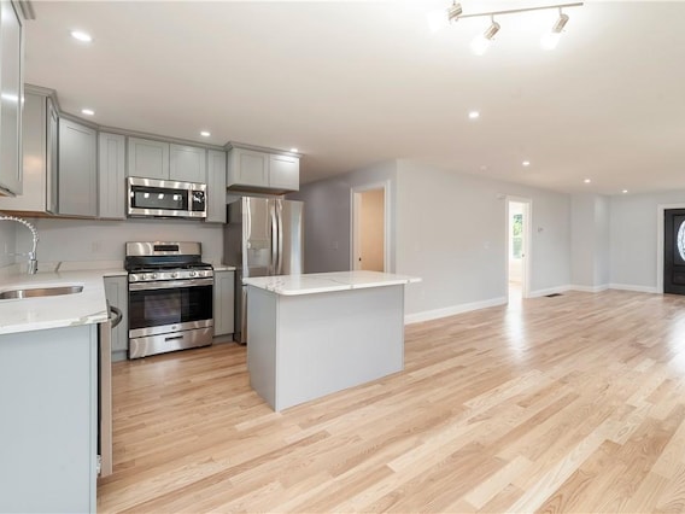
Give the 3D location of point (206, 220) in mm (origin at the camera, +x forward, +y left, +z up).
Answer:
(4243, 1653, 449)

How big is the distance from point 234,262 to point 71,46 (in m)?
2.49

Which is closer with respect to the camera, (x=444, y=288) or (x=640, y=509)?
(x=640, y=509)

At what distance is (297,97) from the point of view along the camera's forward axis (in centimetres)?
285

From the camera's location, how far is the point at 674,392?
2.75m

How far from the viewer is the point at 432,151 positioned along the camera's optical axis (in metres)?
4.48

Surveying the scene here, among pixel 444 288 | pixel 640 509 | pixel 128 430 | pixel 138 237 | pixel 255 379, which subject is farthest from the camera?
pixel 444 288

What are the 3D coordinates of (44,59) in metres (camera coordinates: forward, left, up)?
(2.30, 1.96, 1.29)

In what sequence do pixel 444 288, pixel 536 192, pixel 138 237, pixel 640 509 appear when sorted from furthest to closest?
pixel 536 192 → pixel 444 288 → pixel 138 237 → pixel 640 509

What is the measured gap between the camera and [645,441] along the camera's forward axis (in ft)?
6.89

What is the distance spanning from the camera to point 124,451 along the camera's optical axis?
2.02m

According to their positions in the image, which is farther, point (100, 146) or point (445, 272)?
point (445, 272)

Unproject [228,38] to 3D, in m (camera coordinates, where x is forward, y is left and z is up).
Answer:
(2.06, 0.67, 1.30)

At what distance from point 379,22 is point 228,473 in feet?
8.39

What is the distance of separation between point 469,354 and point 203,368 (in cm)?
273

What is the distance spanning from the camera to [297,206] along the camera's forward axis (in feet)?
14.5

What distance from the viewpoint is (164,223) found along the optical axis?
14.1 ft

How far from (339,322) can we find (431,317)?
9.71 ft

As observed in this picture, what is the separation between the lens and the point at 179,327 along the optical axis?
3.78 metres

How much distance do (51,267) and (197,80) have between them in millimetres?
2652

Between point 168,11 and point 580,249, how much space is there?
9232 mm

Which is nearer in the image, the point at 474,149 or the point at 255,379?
the point at 255,379

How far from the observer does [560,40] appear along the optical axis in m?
2.02
